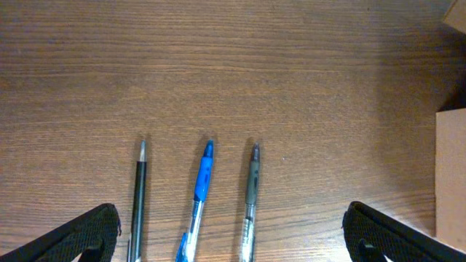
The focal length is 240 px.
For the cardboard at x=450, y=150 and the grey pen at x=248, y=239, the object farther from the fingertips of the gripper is the cardboard.
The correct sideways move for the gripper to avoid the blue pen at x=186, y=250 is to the right.
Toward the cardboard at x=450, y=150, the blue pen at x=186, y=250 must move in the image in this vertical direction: up.
